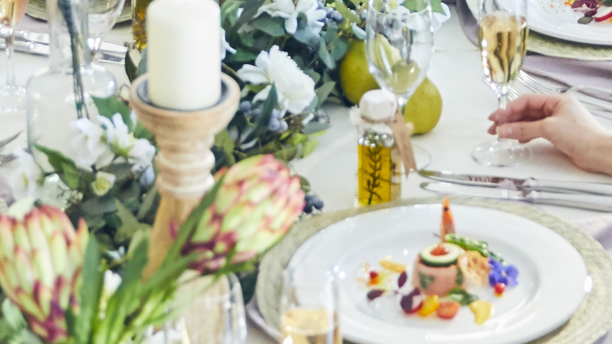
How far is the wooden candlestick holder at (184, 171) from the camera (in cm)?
172.5
